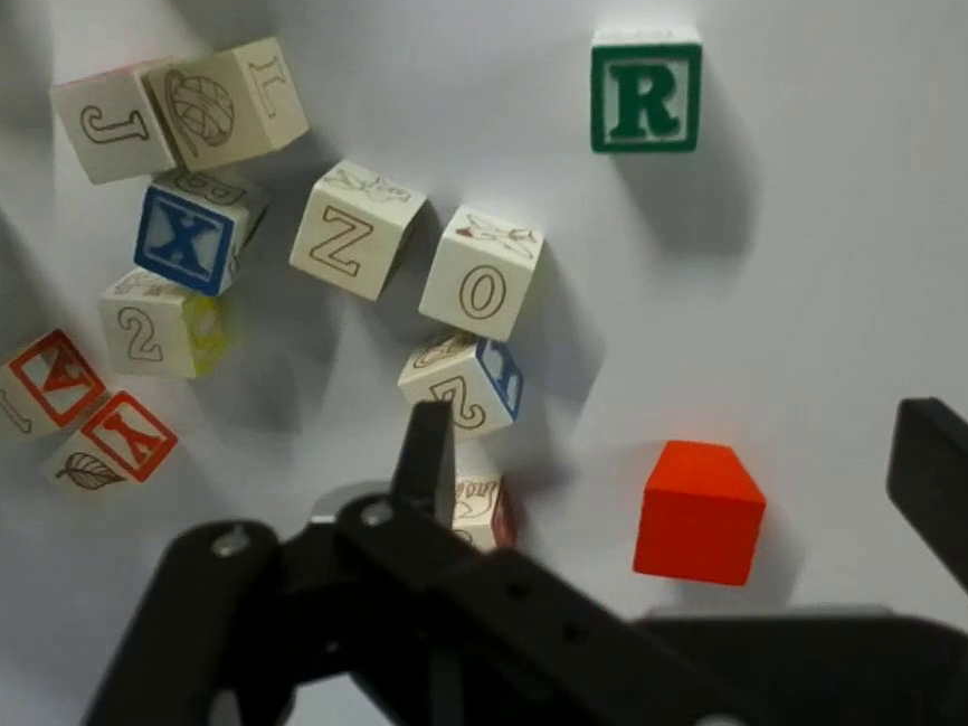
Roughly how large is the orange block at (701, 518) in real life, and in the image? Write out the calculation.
Real size: about 4.9 cm
Opposite edges: (692, 581), (713, 444)
Size in the image = sqrt((713 - 692)^2 + (581 - 444)^2) = 139 px
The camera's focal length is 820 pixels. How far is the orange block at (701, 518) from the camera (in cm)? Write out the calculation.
Depth = focal length * real size / size in the image = 820 * 4.9 / 139 = 28.9 cm
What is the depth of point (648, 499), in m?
0.281
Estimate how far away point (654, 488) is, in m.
0.279
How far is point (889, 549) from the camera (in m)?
0.319
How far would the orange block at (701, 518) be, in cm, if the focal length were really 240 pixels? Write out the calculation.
Depth = focal length * real size / size in the image = 240 * 4.9 / 139 = 8.5 cm
